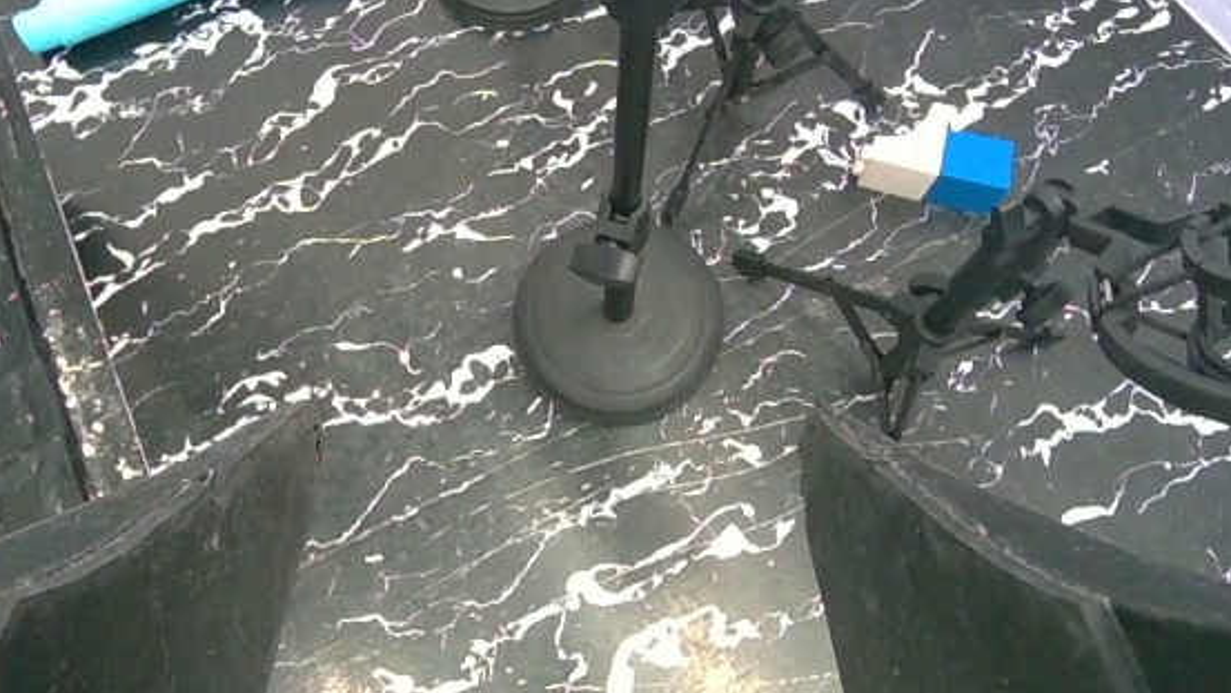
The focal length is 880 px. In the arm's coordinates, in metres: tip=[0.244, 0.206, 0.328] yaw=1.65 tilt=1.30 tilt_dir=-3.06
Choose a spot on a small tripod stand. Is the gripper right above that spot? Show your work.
Small tripod stand: at (778, 23)
Spot straight below the gripper: (567, 615)
Error right in the image ≈ 0.113 m
Error up in the image ≈ 0.287 m
Image right, in the arm's axes = (cos(yaw), sin(yaw)) = (cos(1.65), sin(1.65)) = (-0.079, 0.997)
Image up, in the arm's axes = (-sin(yaw), cos(yaw)) = (-0.997, -0.079)
Move = error right × image right + error up × image up = 0.113 × (-0.079, 0.997) + 0.287 × (-0.997, -0.079) = (-0.295, 0.090) m
New position = tip + move = (0.244, 0.206) + (-0.295, 0.090) = (-0.051, 0.296) m
Length of the move = √((-0.295)² + 0.090²) = 0.308 m
Lined up (within 0.02 m)? 0.308 ≥ 0.02, so no
